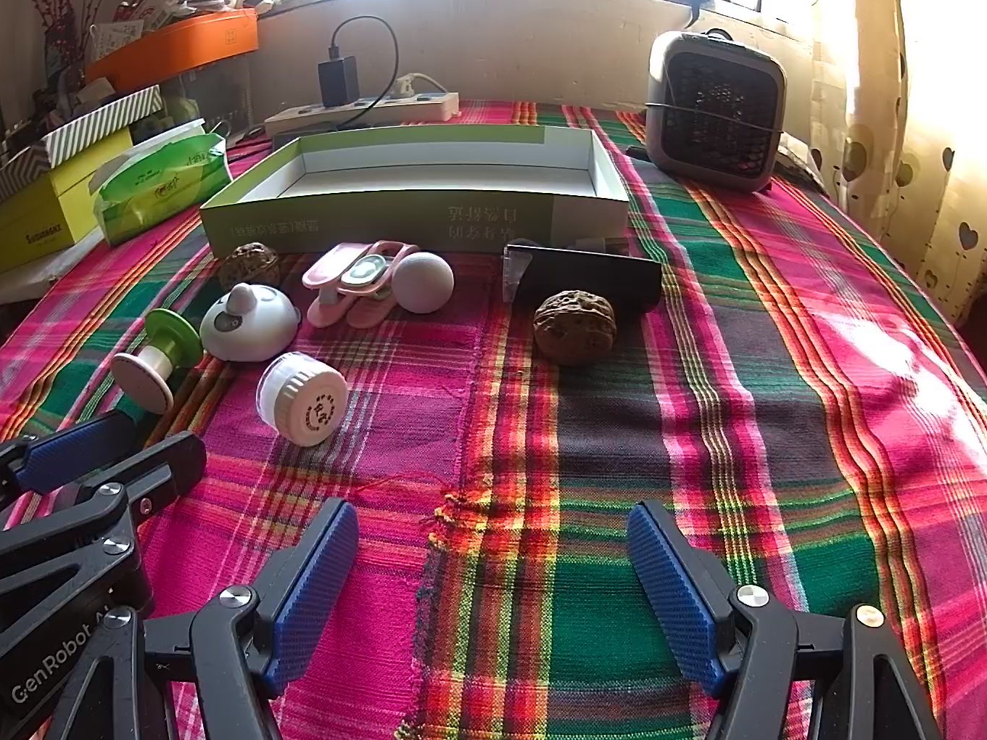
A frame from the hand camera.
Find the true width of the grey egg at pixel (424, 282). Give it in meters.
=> 0.026 m.
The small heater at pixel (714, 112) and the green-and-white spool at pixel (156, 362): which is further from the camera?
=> The small heater.
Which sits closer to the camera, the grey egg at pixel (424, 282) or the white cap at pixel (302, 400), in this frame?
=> The white cap.
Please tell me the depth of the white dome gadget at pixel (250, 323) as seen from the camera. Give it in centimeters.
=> 16.1 cm.
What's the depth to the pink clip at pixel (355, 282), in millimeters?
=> 169 mm.
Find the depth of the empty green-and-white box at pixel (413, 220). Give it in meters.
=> 0.211 m.
